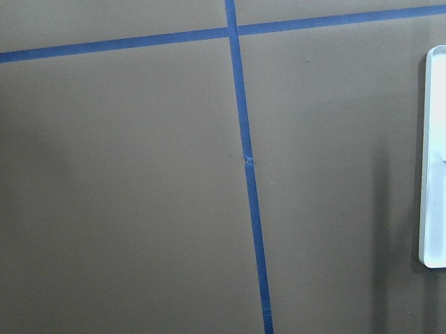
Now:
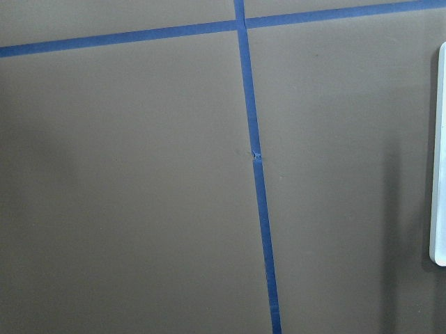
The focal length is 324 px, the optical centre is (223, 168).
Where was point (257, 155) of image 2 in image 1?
[249, 159]
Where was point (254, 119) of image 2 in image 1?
[246, 124]
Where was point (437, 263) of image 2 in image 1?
[426, 265]
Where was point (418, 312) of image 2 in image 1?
[408, 313]
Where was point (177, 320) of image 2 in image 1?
[170, 322]
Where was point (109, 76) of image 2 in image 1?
[103, 81]
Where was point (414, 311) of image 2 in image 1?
[404, 312]
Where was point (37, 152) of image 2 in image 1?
[32, 157]
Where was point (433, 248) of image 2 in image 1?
[422, 250]
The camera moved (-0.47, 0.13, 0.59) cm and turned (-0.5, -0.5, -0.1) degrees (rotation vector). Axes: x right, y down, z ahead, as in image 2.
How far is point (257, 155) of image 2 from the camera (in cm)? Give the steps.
In image 1: (249, 159)
Lens distortion: small
Corrected for the turn = (249, 159) rotated by (0.5, 0.5, 0.1) degrees = (252, 156)
Parallax in x = 252 - 257 = -5 px, too small to triangulate
Depth ≈ 33.8 cm
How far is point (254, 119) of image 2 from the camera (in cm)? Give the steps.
In image 1: (246, 124)
Lens distortion: small
Corrected for the turn = (246, 124) rotated by (0.5, 0.5, 0.1) degrees = (249, 121)
Parallax in x = 249 - 254 = -5 px, too small to triangulate
Depth ≈ 33.4 cm
